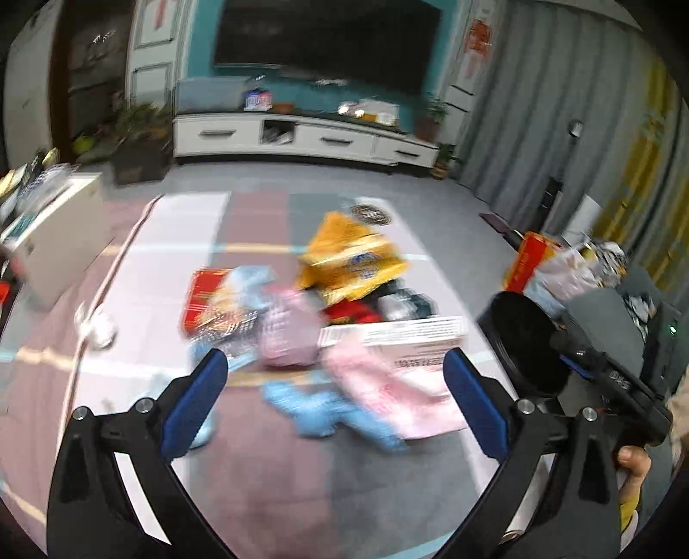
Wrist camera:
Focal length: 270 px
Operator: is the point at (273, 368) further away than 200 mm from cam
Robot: yes
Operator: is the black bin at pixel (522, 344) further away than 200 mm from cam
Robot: yes
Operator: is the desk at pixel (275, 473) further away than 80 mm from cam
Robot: yes
